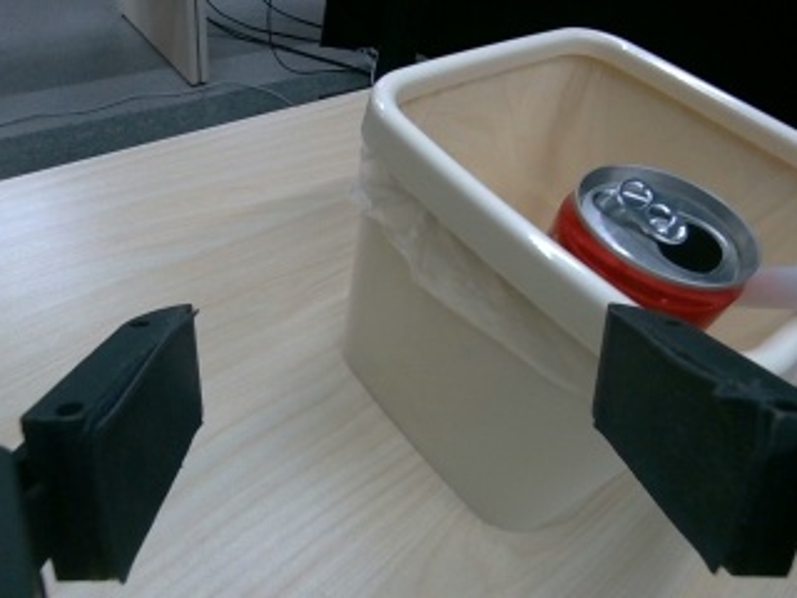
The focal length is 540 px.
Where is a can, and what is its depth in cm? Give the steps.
Position in the image: (656, 235)
Edges: (582, 179), (737, 296)
Apparent size = √((737 − 582)² + (296 − 179)²) = 194 px
True size ≈ 5.4 cm
Distance = focal length × true size ÷ apparent size = 540 × 5.4 ÷ 194 = 15.0 cm
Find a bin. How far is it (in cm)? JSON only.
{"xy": [504, 118], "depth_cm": 26.4}
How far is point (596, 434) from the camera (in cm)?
17.3
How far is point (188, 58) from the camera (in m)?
1.59
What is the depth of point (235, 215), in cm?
35.7
